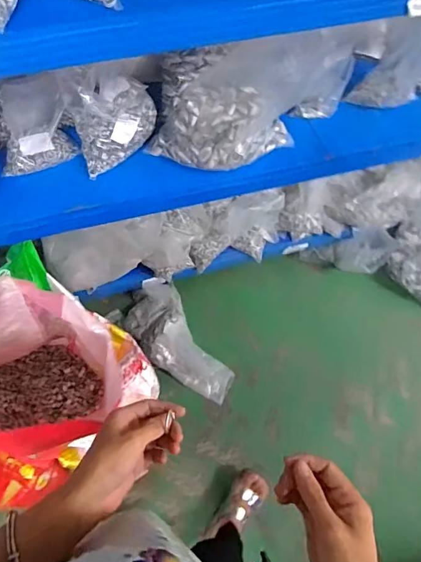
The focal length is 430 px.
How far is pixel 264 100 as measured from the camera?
3.327 ft

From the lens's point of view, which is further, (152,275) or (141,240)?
(152,275)

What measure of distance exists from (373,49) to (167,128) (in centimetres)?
72.4

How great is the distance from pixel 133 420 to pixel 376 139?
118.4 cm

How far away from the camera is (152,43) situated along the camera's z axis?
0.623 metres

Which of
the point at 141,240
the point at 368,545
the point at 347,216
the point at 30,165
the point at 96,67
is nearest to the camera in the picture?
the point at 368,545

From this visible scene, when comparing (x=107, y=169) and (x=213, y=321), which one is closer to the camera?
(x=107, y=169)

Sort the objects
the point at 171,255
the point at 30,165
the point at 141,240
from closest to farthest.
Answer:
the point at 30,165 < the point at 141,240 < the point at 171,255

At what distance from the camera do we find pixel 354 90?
4.155 feet

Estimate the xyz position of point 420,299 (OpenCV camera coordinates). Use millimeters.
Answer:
(725, 50, 1685)

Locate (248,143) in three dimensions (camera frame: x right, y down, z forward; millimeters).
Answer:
(80, -326, 995)

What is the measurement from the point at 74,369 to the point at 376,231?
118.3cm

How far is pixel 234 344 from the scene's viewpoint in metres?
1.630

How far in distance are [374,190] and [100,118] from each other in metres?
1.003

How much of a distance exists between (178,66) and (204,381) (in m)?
0.940

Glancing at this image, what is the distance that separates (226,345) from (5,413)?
0.851 meters

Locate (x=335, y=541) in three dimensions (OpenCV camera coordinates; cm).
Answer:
(9.4, 20.6, 38.5)

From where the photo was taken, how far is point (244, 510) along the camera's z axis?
3.998ft

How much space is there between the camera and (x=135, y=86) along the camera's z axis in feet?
3.176

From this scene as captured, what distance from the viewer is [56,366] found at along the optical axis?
106.2 centimetres

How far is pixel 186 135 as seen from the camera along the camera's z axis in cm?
99.2

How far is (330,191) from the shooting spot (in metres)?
1.516

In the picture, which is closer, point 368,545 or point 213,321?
point 368,545
